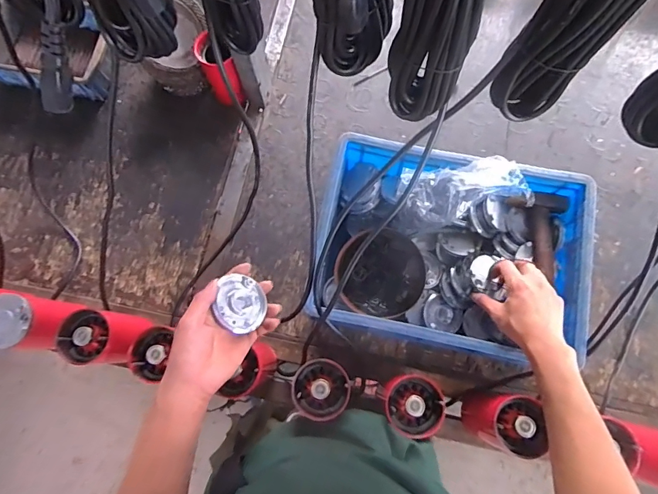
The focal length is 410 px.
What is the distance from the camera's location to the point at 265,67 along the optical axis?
76.9 cm

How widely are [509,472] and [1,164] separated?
5.587ft

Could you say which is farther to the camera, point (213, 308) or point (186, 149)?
point (186, 149)

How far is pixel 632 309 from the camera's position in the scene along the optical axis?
2.379 feet

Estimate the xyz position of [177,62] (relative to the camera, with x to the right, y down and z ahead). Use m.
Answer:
(-0.296, -0.362, 0.803)

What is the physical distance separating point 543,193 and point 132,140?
77.3 centimetres

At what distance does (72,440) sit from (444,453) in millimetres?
1317

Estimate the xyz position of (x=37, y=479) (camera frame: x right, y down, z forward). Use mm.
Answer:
(-1019, 812, 1430)

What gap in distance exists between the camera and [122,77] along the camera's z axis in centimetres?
85.2

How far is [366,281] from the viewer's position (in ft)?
2.28

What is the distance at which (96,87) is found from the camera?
829 mm

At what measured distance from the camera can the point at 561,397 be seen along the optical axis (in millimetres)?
475

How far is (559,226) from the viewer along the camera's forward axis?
66.9 cm

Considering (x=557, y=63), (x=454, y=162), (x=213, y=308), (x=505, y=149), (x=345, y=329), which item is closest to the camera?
(x=557, y=63)

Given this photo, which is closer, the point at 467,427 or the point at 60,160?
the point at 467,427

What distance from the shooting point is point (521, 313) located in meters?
0.55

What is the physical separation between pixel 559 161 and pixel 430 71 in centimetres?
54.6

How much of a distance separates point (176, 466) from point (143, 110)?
0.70m

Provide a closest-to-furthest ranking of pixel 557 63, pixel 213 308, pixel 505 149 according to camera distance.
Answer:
pixel 557 63, pixel 213 308, pixel 505 149

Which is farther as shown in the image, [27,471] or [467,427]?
[27,471]

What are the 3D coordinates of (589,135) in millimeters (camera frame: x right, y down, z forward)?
(517, -221, 813)

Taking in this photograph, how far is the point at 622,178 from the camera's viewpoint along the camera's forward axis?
0.78m

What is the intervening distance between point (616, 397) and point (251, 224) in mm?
704
